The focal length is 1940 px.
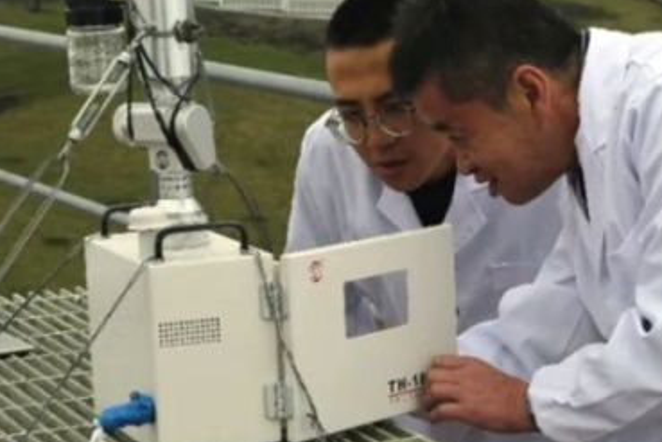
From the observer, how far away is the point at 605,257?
1.65 metres

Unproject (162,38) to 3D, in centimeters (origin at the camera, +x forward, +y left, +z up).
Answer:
(168, 14, 16)

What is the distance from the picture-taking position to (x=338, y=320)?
1553mm

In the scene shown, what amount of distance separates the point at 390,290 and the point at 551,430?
21 cm

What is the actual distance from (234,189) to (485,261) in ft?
1.48

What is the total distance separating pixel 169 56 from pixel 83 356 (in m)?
0.40

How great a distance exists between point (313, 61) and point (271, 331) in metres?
33.6

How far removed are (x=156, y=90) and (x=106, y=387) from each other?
0.84ft

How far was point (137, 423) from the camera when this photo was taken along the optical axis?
1.53 meters

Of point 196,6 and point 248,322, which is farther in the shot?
point 196,6

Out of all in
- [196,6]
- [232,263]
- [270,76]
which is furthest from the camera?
[270,76]

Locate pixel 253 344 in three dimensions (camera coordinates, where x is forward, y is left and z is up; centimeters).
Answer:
(151, 6, -10)

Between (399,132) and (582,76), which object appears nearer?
(582,76)

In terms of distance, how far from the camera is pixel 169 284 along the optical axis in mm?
1481

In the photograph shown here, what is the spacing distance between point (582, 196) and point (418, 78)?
19cm

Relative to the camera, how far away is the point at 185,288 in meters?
1.49

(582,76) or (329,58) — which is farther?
(329,58)

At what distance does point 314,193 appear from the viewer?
85.5 inches

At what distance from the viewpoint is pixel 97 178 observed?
28270mm

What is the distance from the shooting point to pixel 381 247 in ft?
5.19

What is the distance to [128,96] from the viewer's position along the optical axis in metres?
1.68

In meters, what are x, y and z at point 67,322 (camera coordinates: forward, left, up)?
(2.17, 0.29, -0.11)

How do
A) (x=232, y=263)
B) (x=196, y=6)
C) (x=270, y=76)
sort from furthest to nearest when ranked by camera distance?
(x=270, y=76) → (x=196, y=6) → (x=232, y=263)
